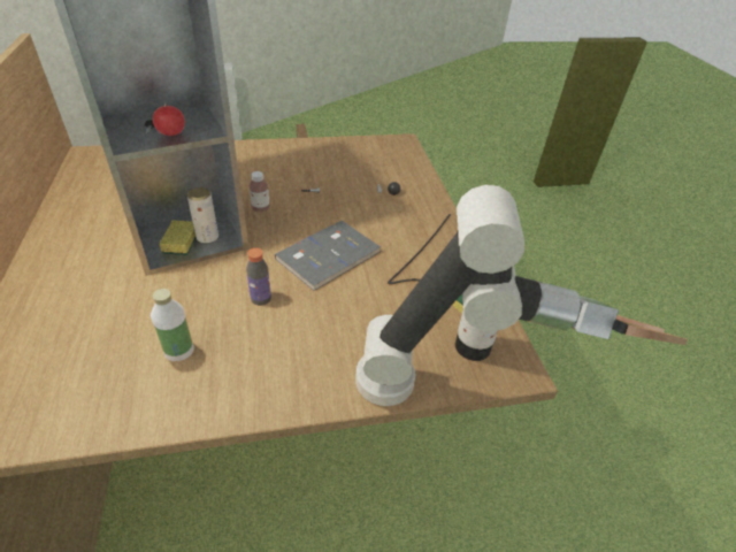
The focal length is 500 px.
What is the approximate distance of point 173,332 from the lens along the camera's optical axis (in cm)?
92.5

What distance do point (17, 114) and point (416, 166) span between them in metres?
1.101

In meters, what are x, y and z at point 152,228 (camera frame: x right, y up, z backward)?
(-0.551, 0.122, -1.265)

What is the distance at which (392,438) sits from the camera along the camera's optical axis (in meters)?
1.815

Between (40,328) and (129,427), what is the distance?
33.7 centimetres

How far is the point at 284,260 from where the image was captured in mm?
1195

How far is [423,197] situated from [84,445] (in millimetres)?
1039

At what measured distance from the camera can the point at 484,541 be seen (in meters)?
1.569

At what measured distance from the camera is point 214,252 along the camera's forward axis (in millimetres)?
1208

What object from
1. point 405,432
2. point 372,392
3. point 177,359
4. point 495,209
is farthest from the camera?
point 405,432

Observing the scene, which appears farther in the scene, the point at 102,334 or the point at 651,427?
the point at 651,427

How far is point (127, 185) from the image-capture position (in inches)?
46.85

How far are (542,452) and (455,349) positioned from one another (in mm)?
1016

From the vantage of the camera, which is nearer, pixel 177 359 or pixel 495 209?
pixel 495 209

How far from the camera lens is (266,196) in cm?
134.3

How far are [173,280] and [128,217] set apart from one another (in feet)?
0.578

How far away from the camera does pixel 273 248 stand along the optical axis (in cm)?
125.1

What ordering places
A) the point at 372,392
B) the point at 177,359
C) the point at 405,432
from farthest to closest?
the point at 405,432
the point at 177,359
the point at 372,392

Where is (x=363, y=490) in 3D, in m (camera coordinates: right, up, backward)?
(-0.014, -0.722, -1.667)

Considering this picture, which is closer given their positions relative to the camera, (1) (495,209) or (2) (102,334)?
(1) (495,209)

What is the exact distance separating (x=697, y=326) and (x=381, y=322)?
2.099m

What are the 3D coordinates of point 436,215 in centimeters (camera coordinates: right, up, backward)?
(19.3, 17.0, -139.9)

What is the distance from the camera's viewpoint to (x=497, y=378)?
3.244ft
